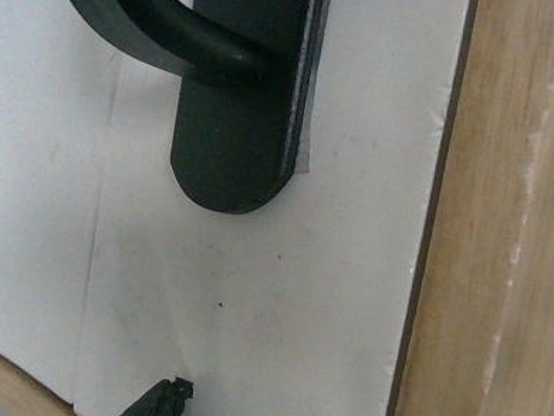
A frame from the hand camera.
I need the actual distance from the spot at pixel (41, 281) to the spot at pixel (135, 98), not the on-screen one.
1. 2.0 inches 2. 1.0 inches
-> 1. 2.0 inches
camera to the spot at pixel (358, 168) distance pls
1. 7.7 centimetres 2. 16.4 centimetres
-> 1. 7.7 centimetres
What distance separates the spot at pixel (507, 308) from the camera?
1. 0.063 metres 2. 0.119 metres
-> 1. 0.063 metres
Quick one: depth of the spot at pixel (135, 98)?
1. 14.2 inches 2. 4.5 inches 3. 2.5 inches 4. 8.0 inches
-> 2. 4.5 inches
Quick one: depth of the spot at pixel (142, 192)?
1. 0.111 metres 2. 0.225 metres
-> 1. 0.111 metres
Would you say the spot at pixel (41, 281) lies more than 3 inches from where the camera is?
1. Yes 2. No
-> 1. Yes
